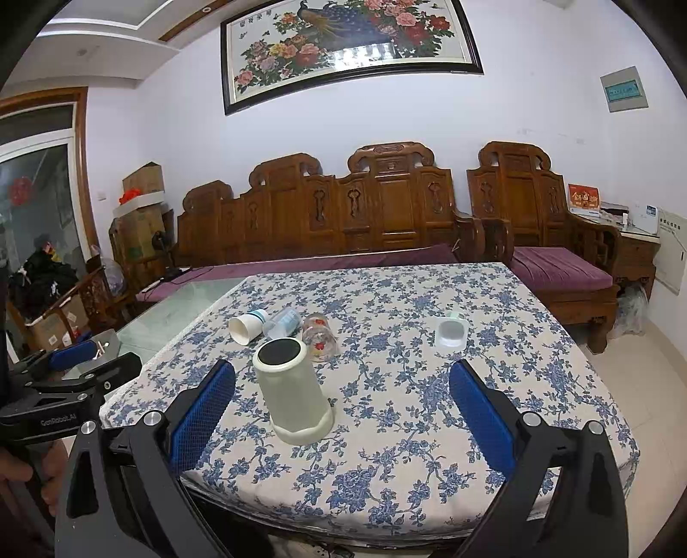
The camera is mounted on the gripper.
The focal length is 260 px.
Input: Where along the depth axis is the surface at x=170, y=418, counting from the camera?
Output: 0.068 m, roughly.
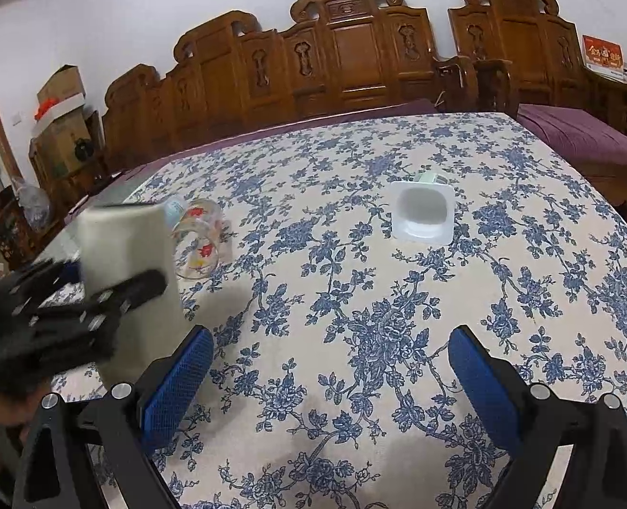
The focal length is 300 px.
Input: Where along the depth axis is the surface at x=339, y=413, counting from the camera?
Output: 0.173 m, roughly.
